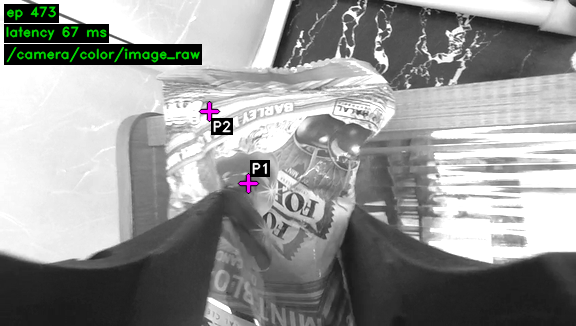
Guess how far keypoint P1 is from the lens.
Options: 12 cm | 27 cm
12 cm
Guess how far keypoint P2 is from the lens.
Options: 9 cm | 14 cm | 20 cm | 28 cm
14 cm
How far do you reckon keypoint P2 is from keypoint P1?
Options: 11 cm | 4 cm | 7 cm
4 cm
